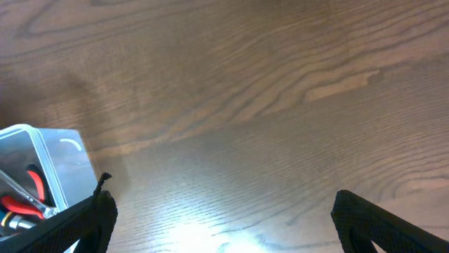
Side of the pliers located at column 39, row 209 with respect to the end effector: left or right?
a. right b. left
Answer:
b. left
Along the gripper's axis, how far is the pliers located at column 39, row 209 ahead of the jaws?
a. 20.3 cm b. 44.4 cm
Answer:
a. 20.3 cm
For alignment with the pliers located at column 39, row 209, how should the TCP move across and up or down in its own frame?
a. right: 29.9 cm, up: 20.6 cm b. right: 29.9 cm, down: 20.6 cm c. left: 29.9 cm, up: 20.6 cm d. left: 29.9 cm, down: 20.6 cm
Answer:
d. left: 29.9 cm, down: 20.6 cm
